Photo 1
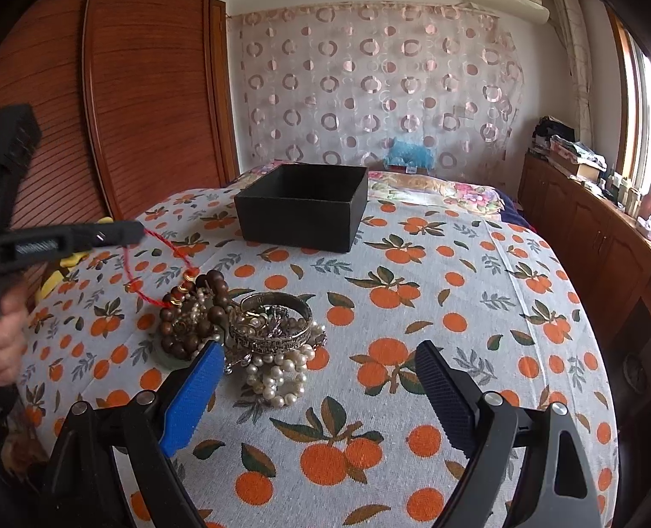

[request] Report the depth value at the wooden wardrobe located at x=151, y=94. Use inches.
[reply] 28.3 inches
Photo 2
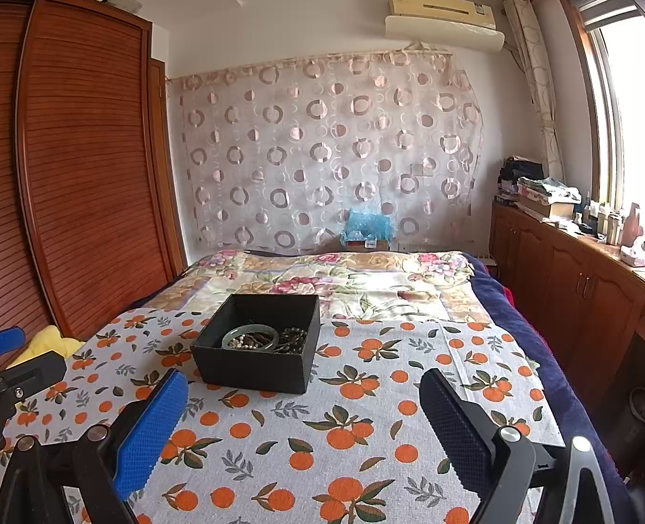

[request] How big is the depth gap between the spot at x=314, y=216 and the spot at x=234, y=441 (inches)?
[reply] 76.7 inches
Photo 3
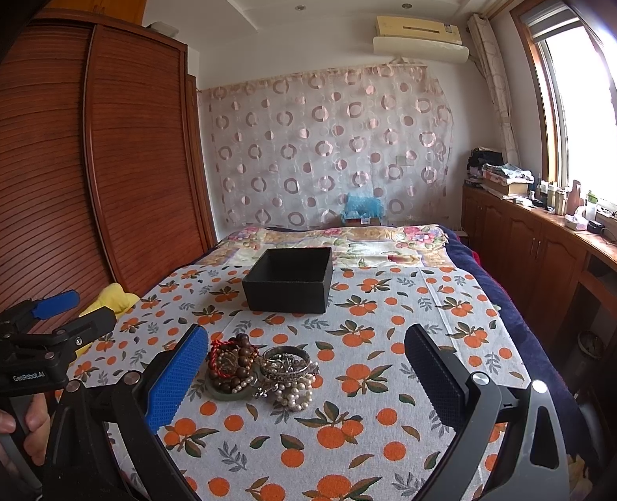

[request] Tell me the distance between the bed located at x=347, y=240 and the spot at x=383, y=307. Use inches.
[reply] 42.4 inches
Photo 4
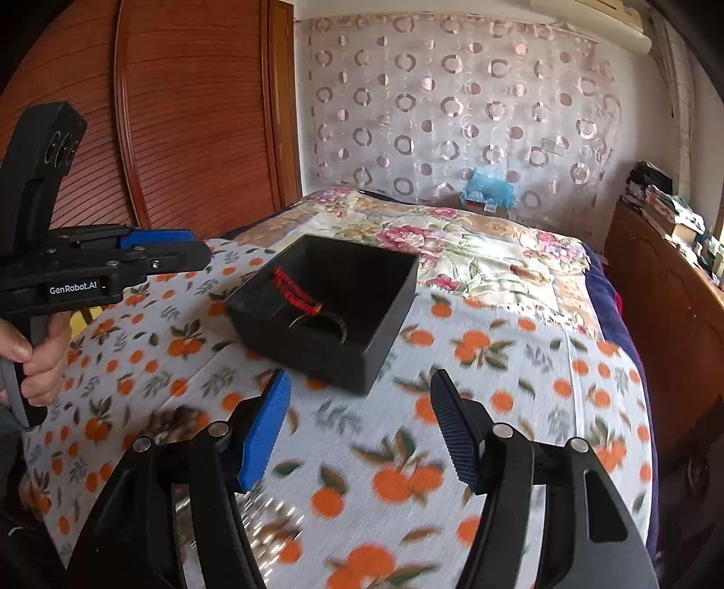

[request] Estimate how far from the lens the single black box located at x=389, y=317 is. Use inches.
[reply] 7.9 inches
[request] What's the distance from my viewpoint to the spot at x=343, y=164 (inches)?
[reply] 79.2 inches
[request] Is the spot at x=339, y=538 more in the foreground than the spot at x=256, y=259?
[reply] yes
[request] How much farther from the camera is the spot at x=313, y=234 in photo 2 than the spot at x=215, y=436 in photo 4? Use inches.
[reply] 84.8 inches
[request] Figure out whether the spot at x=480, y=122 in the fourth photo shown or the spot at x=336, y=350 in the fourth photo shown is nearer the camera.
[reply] the spot at x=336, y=350 in the fourth photo shown
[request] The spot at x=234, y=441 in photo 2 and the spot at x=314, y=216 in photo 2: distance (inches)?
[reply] 79.2 inches
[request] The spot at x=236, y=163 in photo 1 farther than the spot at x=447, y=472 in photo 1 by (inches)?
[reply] 84.4 inches
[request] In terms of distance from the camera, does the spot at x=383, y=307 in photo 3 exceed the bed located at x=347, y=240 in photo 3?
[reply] no
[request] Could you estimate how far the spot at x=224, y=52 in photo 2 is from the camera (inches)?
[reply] 70.8 inches
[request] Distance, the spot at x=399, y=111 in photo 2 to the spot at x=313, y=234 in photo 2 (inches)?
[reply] 44.8 inches
